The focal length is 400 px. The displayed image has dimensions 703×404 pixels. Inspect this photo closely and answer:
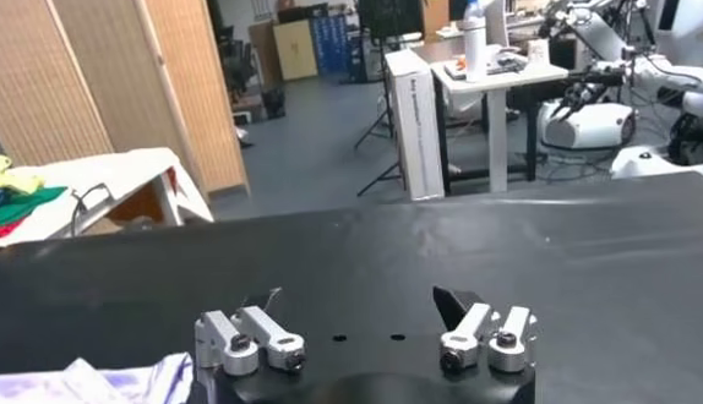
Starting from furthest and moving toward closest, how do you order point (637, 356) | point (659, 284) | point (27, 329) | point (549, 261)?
point (27, 329) → point (549, 261) → point (659, 284) → point (637, 356)

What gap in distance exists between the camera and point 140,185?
112.6 cm

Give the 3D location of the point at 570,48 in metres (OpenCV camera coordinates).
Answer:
(1.626, -1.143, 3.023)

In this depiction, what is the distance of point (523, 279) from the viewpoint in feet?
1.43

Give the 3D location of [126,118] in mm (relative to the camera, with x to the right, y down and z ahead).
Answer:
(-1278, -476, 2245)

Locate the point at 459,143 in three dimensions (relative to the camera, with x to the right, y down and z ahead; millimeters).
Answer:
(833, -447, 3129)

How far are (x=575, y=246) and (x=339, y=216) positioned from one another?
323 millimetres

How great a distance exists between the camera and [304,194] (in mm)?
2783

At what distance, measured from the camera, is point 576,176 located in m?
2.30

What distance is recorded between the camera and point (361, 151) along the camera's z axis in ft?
11.11

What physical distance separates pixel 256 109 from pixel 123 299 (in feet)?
16.22

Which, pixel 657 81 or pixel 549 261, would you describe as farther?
pixel 657 81

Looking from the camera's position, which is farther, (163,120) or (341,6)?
(341,6)

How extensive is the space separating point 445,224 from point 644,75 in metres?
1.20

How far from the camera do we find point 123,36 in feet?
6.72

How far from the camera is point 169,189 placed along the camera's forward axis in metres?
1.32

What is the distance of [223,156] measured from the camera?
2771mm

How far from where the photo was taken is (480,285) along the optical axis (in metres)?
0.44

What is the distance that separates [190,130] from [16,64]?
3.010 feet

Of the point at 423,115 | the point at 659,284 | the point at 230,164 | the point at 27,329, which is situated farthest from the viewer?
the point at 230,164

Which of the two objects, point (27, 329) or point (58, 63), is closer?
point (27, 329)

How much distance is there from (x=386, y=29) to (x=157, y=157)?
4.472 feet

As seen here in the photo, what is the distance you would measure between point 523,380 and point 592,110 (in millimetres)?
2870
